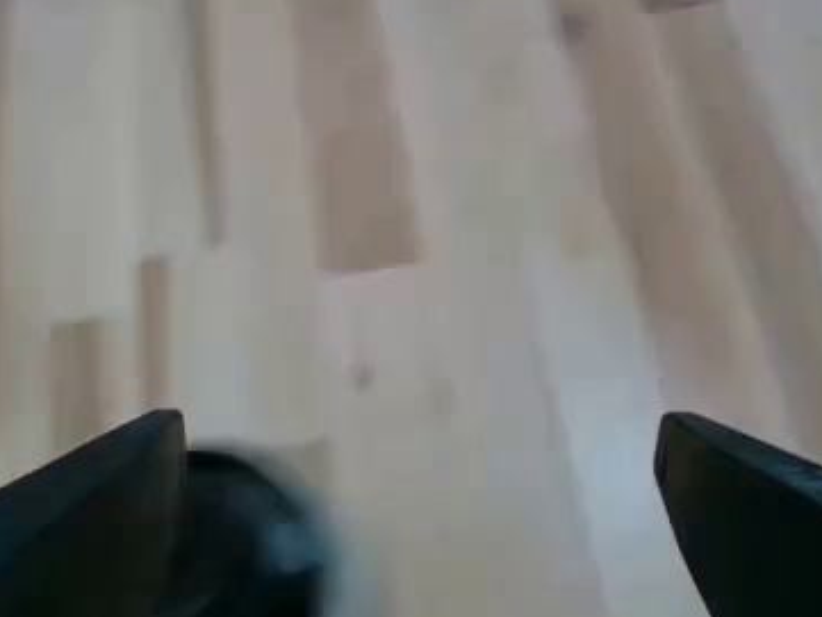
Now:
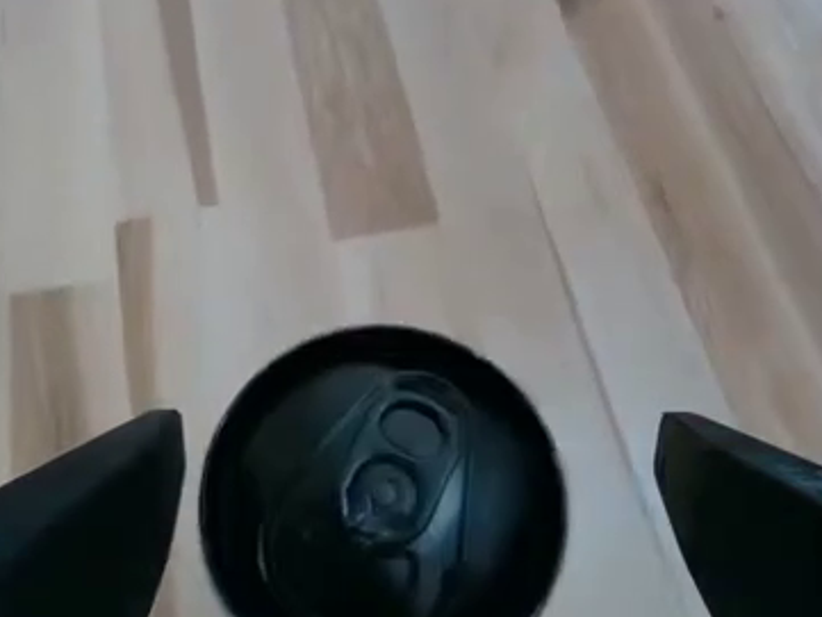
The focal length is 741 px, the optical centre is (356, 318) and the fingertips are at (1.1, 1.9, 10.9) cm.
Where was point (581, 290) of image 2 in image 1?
[550, 331]
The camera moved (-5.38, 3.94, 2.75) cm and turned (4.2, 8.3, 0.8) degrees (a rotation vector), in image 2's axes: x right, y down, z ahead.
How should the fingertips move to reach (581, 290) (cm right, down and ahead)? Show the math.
Match in image 1: (550, 331)
Lens distortion: small
Corrected for the turn = (550, 331) rotated by (-4.2, -8.3, -0.8) degrees = (440, 383)
Shift in x = 440 − 581 = -141 px
Pixels from centre = 440 − 356 = 84 px
Depth = (focal length × move right − pixels from centre × move ahead) / shift = (741 × (-5.38) − 84 × 2.75) / (-141) = (-3986.58 − 231) / (-141) = -4217.58 / (-141) = 29.9 cm
Right of the camera = (x − centre x) × depth / focal length = (581 − 356) × 29.9 / 741 = 9.1 cm
Down from the camera = (y − centre y) × depth / focal length = (290 − 318) × 29.9 / 741 = -1.1 cm
From the fingertips = (right, down, depth) − fingertips = (9.1, -1.1, 29.9) − (1.1, 1.9, 10.9) = (8.0, -3.0, 19.0) cm
Would closing now pinch that exact spot? no
